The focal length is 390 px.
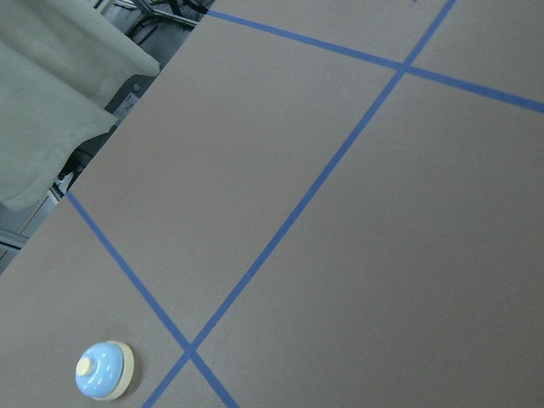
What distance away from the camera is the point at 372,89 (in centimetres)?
45.7

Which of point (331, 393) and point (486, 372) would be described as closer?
point (486, 372)

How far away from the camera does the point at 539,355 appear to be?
29.3 cm

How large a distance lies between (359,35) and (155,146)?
0.335m

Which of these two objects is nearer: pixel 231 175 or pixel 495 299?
pixel 495 299

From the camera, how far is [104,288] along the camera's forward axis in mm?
545

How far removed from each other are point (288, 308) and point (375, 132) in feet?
0.695

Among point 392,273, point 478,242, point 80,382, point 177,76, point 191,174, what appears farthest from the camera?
point 177,76

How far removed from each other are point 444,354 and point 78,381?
383 mm

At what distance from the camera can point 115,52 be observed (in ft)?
3.731

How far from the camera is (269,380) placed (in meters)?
0.385

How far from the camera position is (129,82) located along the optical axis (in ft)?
4.428

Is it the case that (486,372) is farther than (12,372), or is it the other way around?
(12,372)

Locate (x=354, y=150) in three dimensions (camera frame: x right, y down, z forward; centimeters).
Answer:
(9.1, -6.2, 43.8)

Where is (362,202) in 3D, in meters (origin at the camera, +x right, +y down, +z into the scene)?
(0.094, -0.003, 0.410)

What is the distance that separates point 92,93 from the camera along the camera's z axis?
46.75 inches

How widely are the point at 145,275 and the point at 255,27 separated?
0.400m

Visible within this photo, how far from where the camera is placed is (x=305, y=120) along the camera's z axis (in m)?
0.487

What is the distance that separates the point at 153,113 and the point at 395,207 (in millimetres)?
433

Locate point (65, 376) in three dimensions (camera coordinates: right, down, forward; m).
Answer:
(-0.271, 0.224, 0.516)

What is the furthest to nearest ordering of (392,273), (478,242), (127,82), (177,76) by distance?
(127,82), (177,76), (392,273), (478,242)

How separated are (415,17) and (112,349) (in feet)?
1.746

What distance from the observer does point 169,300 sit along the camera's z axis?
18.99 inches
